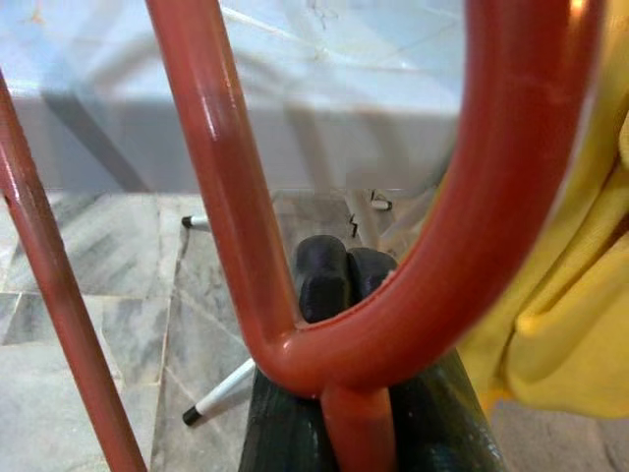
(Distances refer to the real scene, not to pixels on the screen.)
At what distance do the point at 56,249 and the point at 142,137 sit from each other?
0.051 m

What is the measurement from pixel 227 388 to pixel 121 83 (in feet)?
2.303

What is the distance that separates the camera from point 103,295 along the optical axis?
2.800 ft

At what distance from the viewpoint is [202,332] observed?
2.770ft

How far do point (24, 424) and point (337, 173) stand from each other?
822 mm

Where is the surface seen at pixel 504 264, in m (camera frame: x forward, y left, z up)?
(0.052, -0.024, -0.003)

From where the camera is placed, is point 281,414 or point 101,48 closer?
point 281,414

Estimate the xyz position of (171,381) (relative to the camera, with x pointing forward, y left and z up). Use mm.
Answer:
(774, 286, -280)

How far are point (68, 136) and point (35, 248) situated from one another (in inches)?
1.95

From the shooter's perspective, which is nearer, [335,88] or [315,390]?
[315,390]

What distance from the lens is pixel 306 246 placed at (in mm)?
94

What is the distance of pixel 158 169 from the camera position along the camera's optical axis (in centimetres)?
15.5

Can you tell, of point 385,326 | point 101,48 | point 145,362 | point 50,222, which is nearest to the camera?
point 385,326

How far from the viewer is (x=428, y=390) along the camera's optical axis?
6.6 cm

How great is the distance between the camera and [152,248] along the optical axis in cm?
94.5

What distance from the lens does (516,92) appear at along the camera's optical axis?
4.8cm

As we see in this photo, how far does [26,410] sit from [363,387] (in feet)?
2.897

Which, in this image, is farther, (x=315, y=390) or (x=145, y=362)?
(x=145, y=362)

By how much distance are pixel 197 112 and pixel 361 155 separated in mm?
112

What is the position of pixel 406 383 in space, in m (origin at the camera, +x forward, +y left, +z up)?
(0.067, -0.015, -0.025)

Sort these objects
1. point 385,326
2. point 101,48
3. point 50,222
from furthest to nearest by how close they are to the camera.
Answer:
point 101,48, point 50,222, point 385,326

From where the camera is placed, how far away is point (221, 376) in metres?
0.796

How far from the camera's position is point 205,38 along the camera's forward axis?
60 millimetres
